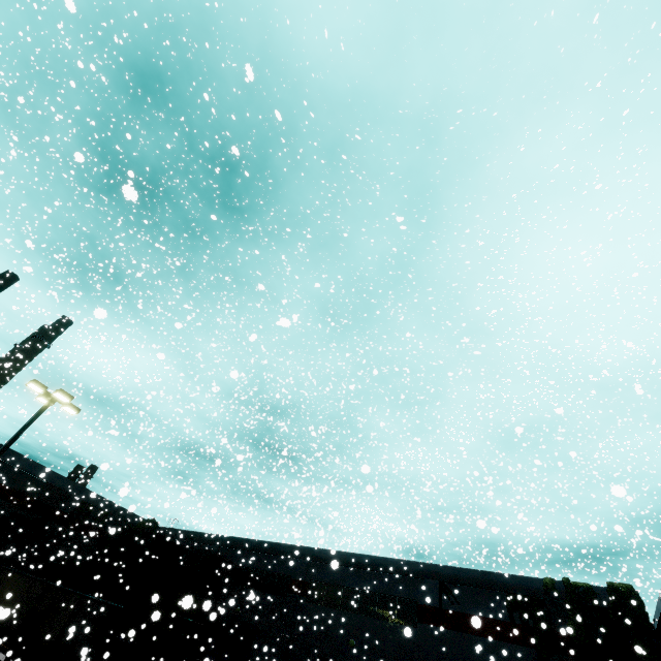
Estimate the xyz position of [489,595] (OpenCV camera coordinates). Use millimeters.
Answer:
(10306, 17221, 21484)

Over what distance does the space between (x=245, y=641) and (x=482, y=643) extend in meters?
18.4

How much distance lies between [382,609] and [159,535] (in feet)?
55.6

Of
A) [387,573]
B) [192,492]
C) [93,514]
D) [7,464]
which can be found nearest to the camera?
[192,492]

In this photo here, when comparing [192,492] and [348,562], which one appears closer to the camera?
[192,492]

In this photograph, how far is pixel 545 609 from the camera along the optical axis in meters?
19.8

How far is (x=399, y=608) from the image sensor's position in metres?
23.3

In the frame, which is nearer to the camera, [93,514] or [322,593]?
[322,593]

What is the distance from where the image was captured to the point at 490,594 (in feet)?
70.5

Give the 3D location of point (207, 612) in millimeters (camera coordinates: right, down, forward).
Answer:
(-8157, 18670, 21844)

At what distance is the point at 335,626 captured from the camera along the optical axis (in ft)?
79.5

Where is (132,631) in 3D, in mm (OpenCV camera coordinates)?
(-5788, 8810, 9672)

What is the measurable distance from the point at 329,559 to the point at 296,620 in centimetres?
468

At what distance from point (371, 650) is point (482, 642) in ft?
24.1

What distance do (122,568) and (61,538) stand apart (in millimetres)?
14557

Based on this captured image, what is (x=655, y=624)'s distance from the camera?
35281 mm

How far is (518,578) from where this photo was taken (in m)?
21.2

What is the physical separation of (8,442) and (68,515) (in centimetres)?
2589

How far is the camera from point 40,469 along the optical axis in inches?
1233

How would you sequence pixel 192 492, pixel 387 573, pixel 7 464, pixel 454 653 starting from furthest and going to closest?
pixel 7 464 > pixel 387 573 > pixel 454 653 > pixel 192 492

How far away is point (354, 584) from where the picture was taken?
84.0ft

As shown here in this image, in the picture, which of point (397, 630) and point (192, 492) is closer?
point (192, 492)

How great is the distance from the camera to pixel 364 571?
2591 centimetres
